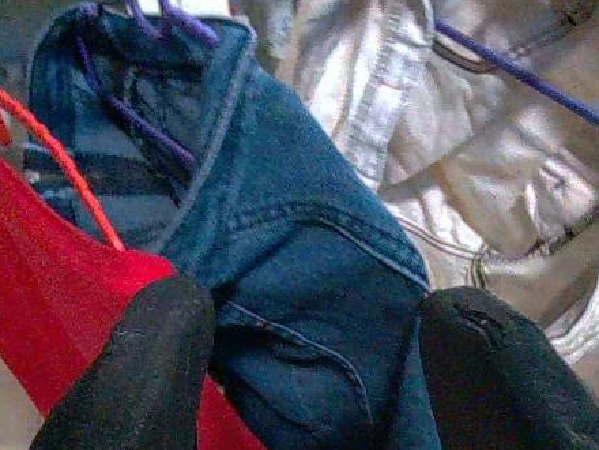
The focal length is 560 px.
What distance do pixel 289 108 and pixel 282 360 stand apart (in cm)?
10.2

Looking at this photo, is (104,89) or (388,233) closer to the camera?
(388,233)

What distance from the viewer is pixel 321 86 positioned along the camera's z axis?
1.397 ft

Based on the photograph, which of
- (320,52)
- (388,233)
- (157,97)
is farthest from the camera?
(320,52)

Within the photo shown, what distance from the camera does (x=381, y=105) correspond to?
39.5 cm

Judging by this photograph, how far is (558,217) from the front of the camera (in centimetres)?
38.4

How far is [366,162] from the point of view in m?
0.406

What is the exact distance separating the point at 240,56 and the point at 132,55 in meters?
0.129

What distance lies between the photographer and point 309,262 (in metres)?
0.204

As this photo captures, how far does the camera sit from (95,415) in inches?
2.43

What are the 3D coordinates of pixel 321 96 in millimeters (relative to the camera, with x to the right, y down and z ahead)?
(17, -96, 425)

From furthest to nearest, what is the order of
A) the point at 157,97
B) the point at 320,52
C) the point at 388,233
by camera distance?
the point at 320,52 → the point at 157,97 → the point at 388,233

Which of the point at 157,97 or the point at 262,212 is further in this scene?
the point at 157,97

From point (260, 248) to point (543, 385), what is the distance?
0.487 feet

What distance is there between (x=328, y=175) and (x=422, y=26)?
21.6 centimetres

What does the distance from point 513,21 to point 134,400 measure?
0.379 m

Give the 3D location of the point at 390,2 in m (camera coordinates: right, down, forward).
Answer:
(0.060, -0.147, 0.379)

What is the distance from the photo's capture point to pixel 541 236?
1.301ft

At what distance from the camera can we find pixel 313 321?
0.213 meters

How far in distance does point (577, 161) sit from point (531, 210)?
0.044m

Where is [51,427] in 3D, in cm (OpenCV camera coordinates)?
(-3.0, 2.4, 6.2)

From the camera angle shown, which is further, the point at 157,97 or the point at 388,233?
the point at 157,97

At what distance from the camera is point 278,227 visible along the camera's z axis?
0.204 metres
